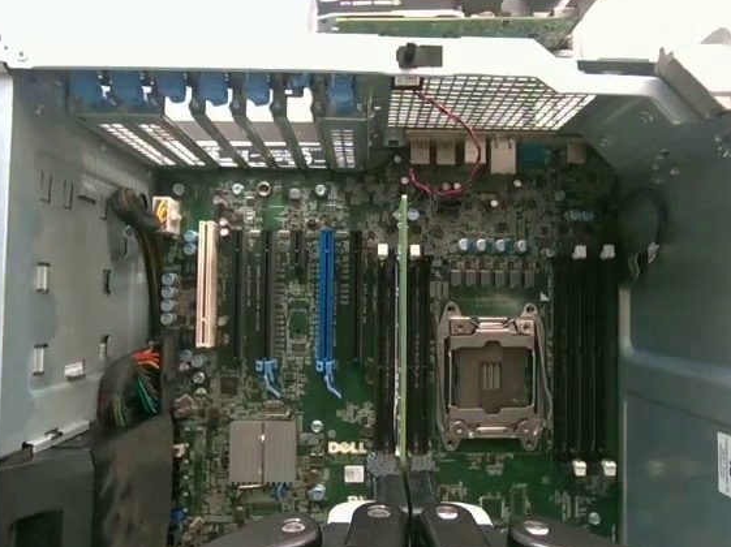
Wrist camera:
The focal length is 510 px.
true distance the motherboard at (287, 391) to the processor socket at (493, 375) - 14 cm
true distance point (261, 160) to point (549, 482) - 30 cm
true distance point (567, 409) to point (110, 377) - 30 cm
